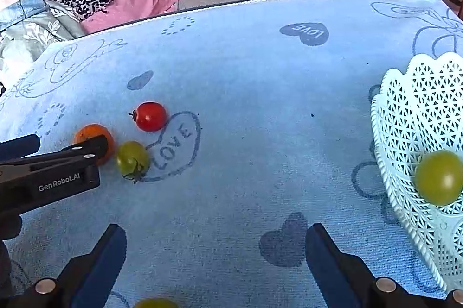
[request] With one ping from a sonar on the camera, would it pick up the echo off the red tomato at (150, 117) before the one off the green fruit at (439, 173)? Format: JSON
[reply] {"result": "no"}
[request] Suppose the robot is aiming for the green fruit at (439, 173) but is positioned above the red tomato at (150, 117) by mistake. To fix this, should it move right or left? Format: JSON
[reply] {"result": "right"}
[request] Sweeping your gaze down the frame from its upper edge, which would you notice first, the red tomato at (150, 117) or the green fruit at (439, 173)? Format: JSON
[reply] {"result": "the red tomato"}
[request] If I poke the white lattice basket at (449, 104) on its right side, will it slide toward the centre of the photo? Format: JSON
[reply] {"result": "yes"}
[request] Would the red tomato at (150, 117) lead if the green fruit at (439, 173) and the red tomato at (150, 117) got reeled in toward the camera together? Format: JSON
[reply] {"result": "no"}
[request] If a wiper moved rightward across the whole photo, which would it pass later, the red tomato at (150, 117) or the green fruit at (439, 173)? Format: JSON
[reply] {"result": "the green fruit"}
